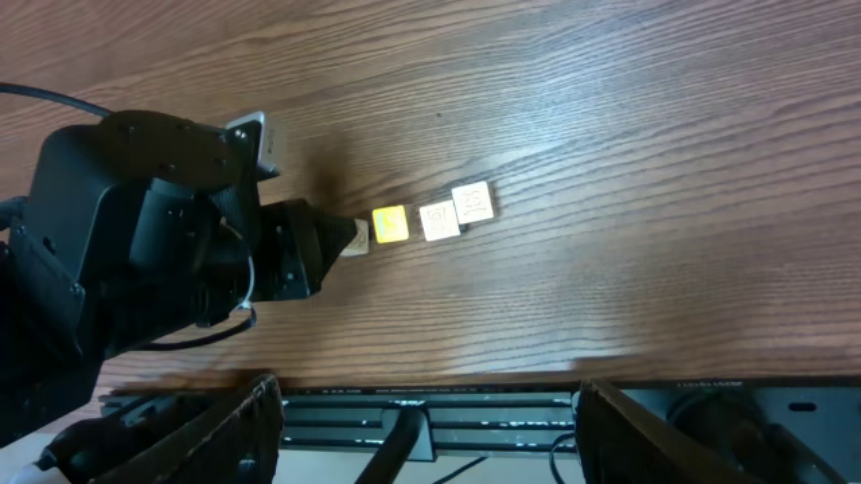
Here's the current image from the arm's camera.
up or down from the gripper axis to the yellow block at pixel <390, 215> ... down
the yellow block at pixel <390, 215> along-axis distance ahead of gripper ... 11.1 in
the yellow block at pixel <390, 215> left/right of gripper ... left
